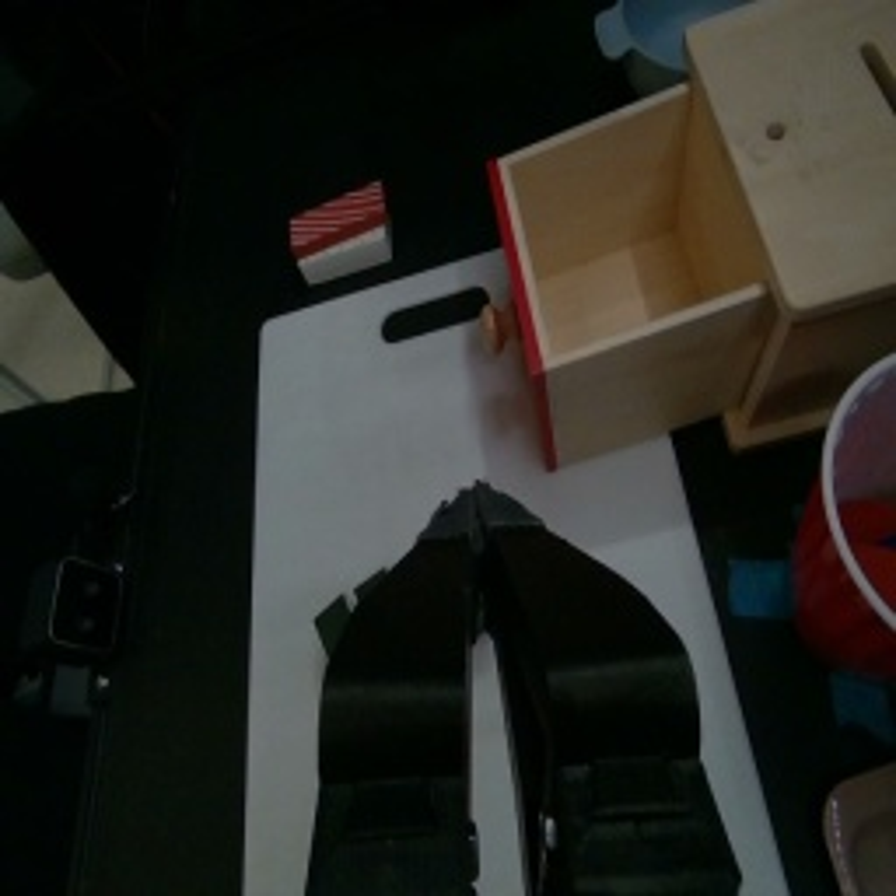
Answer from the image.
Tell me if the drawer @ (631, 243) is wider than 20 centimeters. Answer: no
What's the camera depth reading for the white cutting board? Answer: It's 38.8 centimeters away.
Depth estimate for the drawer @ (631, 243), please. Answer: 38.1 centimeters, roughly.
